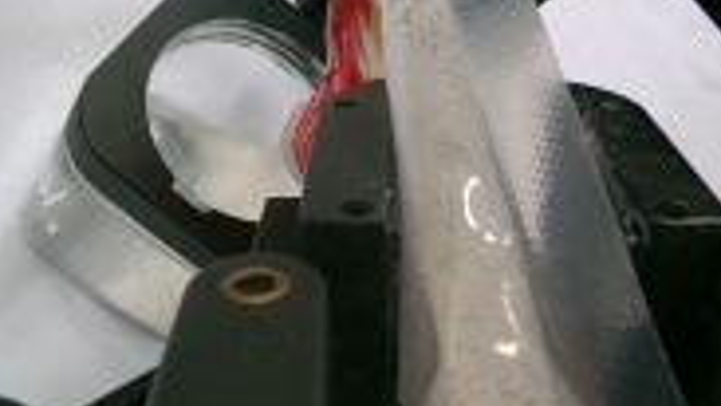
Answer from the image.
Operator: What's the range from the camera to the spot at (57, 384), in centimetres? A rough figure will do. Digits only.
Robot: 26
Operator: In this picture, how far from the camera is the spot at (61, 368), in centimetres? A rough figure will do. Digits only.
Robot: 26
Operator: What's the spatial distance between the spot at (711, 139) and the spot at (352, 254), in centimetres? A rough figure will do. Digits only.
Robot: 40
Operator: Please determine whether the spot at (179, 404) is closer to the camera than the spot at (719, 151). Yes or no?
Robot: Yes
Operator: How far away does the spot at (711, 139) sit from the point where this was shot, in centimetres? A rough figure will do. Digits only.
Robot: 44
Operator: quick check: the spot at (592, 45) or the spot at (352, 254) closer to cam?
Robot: spot at (352, 254)
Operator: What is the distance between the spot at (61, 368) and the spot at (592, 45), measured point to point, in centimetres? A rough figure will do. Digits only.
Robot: 29
